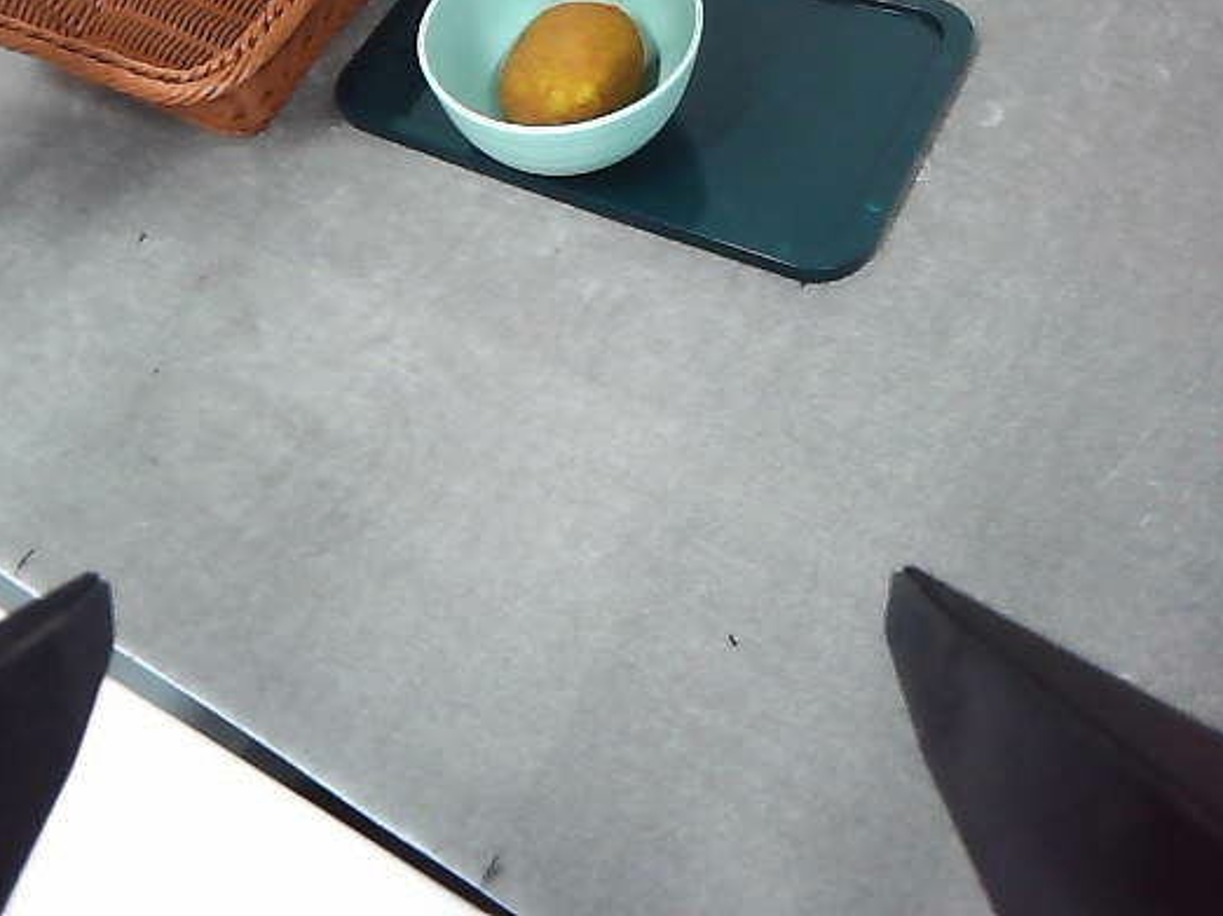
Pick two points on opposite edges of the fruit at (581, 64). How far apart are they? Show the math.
Real size ≈ 6.0 cm
Edges: (504, 64), (645, 64)
Apparent size = 645 - 504 = 141 px
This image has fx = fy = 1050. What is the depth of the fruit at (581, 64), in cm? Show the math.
Depth = focal length * real size / apparent size = 1050 * 6.0 / 141 = 44.7 cm
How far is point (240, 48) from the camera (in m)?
0.461
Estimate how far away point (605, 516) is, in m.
0.389
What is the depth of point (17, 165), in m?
0.532
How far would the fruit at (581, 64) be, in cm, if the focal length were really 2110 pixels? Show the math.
Depth = focal length * real size / apparent size = 2110 * 6.0 / 141 = 89.8 cm
